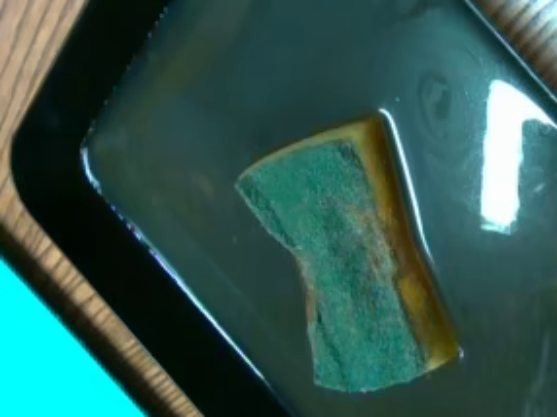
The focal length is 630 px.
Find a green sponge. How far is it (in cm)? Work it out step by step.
Pixel: (349, 271)
Edge pixels: (306, 139), (385, 386)
Span in the image = sqrt((385 - 306)**2 + (386 - 139)**2) = 259 px
True span ~ 9.3 cm
Depth = focal length * true span / span in the image = 630 * 9.3 / 259 = 22.6 cm
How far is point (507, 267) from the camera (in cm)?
22.6
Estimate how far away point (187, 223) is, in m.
0.281
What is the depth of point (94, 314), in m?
0.334
